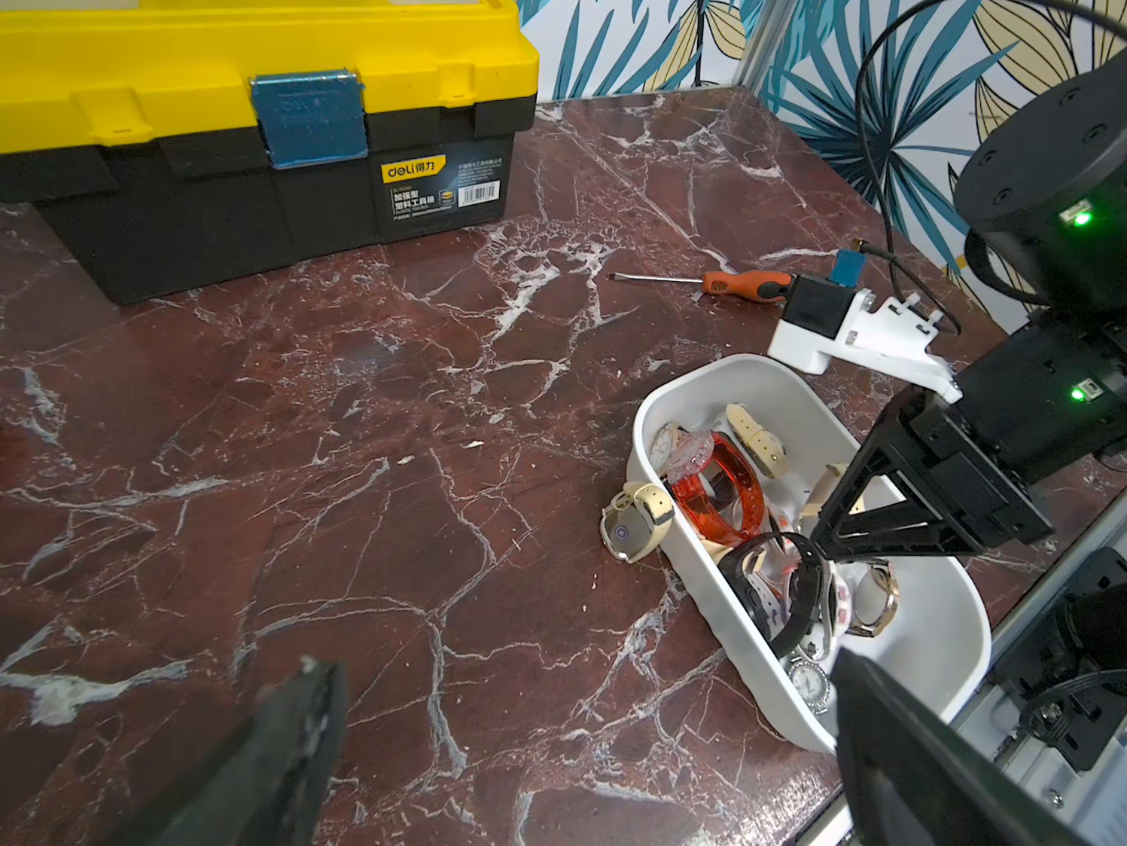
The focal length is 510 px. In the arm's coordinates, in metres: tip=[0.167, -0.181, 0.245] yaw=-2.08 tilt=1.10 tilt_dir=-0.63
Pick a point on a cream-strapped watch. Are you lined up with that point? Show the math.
Cream-strapped watch: at (635, 516)
Going straight down, the gripper lands at: (485, 742)
Offset right in the picture ≈ 0.077 m
Offset up in the picture ≈ 0.112 m
Picture right, in the arm's axes = (cos(yaw), sin(yaw)) = (cos(-2.08), sin(-2.08)) = (-0.487, -0.873)
Picture up, in the arm's axes = (-sin(yaw), cos(yaw)) = (0.873, -0.487)
Move = offset right · picture right + offset up · picture up = 0.077 · (-0.487, -0.873) + 0.112 · (0.873, -0.487) = (0.060, -0.122) m
Target = tip + move = (0.167, -0.181) + (0.060, -0.122) = (0.227, -0.303) m
Length of the move = √(0.060² + (-0.122)²) = 0.136 m
Lined up (within 0.02 m)? 0.136 ≥ 0.02, so no
